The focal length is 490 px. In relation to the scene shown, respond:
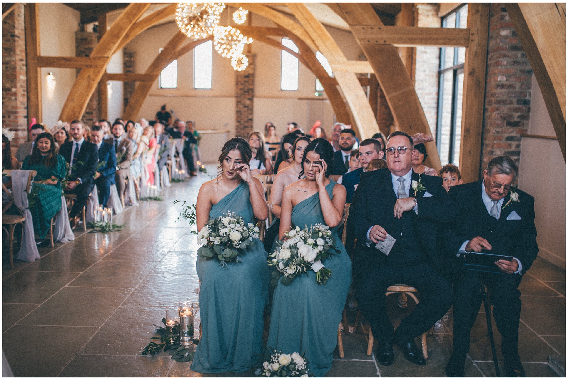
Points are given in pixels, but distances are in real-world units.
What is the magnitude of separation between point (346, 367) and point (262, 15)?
30.9 feet

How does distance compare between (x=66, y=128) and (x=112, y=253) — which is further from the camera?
(x=66, y=128)

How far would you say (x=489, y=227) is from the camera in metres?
3.20

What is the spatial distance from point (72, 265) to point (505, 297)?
13.2 ft

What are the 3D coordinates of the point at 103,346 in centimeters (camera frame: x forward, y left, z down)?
(319, 117, 101)

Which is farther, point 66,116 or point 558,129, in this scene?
point 66,116

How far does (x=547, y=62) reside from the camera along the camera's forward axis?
115 inches

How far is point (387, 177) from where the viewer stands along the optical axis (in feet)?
10.8

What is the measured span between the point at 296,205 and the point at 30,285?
2.70 meters

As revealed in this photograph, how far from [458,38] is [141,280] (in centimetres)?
434

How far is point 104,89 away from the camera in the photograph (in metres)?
14.4

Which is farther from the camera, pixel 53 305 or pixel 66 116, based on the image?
pixel 66 116

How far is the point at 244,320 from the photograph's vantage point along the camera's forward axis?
2895 mm

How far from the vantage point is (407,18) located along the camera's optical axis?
10242 millimetres

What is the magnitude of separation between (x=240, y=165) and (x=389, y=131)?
9.55 m

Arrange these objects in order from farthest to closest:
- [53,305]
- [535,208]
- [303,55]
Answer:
[303,55] > [535,208] > [53,305]

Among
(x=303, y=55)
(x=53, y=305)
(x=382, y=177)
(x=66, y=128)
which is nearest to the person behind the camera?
(x=382, y=177)

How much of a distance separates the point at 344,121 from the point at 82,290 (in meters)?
8.97

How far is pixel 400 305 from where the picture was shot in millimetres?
4000

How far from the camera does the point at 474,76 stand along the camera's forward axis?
18.8ft

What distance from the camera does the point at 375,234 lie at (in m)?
3.08

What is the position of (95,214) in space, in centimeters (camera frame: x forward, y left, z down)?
(681, 262, 33)

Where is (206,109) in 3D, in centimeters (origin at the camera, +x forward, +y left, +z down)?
(1902, 301, -312)
